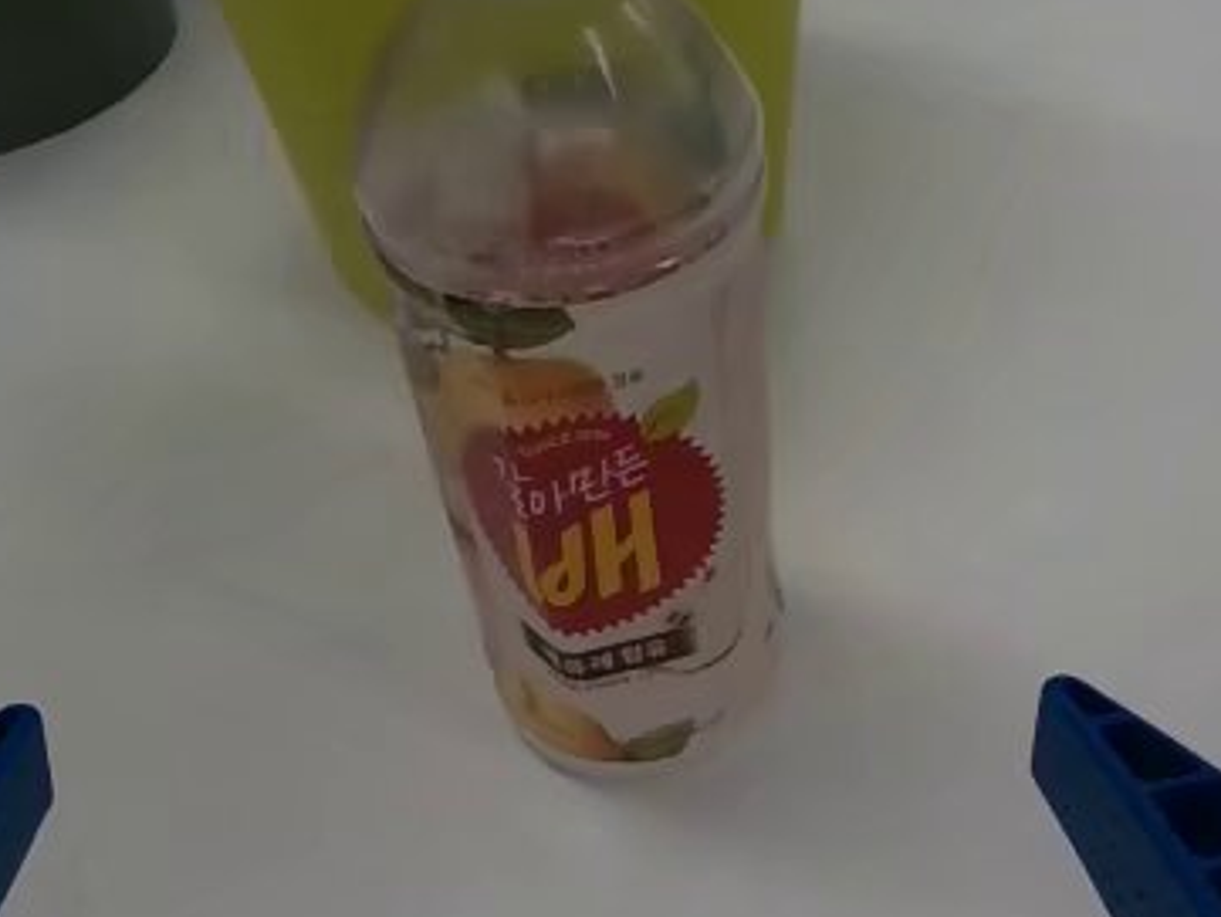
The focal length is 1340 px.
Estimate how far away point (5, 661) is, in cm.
34.0
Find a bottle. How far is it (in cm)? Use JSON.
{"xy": [563, 197], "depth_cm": 19.3}
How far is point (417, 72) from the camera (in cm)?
19.8
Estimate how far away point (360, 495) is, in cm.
36.9
